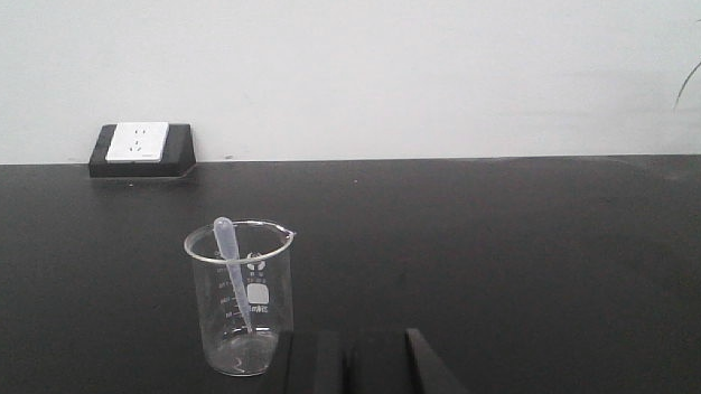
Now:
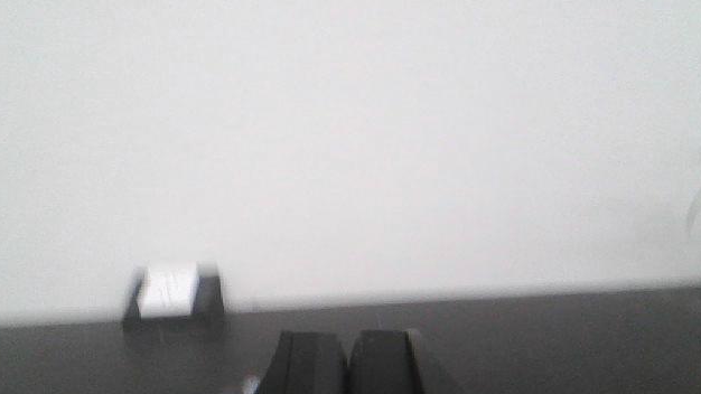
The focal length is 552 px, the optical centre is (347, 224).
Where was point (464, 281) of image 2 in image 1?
[444, 141]
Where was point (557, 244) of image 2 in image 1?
[544, 107]
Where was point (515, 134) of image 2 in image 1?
out of view
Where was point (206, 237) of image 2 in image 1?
[175, 80]
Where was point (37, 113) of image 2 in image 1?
out of view
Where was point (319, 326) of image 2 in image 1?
[294, 178]
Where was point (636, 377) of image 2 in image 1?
[607, 237]
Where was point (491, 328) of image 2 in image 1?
[468, 187]
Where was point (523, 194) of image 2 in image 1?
[516, 50]
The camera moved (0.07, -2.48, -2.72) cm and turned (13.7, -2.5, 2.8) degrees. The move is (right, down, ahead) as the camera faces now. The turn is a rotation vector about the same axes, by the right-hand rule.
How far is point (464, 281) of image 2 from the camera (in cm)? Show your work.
Match in image 1: (444, 141)
Lens distortion: small
Corrected for the turn = (444, 141) rotated by (-13.7, 2.5, -2.8) degrees = (467, 268)
Shift in y = 268 - 281 = -13 px
Pixels from centre = 268 - 224 = 44 px
Depth = (focal length × move down - pixels from centre × move ahead) / shift = (552 × (-2.48) - 44 × (-2.72)) / (-13) = (-1368.96 - (-119.68)) / (-13) = -1249.28 / (-13) = 96.1 cm
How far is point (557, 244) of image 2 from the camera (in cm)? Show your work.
Match in image 1: (544, 107)
Lens distortion: small
Corrected for the turn = (544, 107) rotated by (-13.7, 2.5, -2.8) degrees = (564, 230)
Shift in y = 230 - 244 = -14 px
Pixels from centre = 230 - 224 = 6 px
Depth = (focal length × move down - pixels from centre × move ahead) / shift = (552 × (-2.48) - 6 × (-2.72)) / (-14) = (-1368.96 - (-16.32)) / (-14) = -1352.64 / (-14) = 96.6 cm
